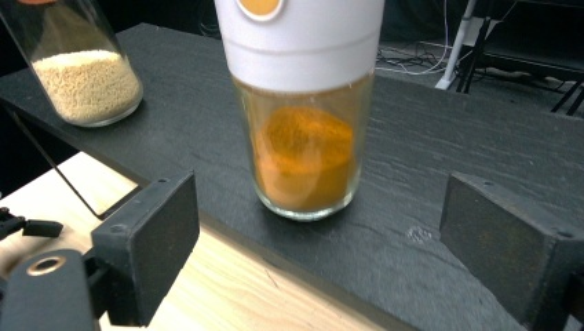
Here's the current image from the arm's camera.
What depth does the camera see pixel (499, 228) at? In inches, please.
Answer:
About 2.8 inches.
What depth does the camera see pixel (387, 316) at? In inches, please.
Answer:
About 5.0 inches.
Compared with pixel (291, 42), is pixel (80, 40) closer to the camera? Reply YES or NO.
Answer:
NO.
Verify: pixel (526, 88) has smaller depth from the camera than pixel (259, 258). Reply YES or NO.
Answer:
NO.
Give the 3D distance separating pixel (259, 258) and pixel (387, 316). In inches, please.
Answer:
About 10.1 inches.
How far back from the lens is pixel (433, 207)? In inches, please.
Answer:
About 6.4 inches.
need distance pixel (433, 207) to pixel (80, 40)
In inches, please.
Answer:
About 9.5 inches.
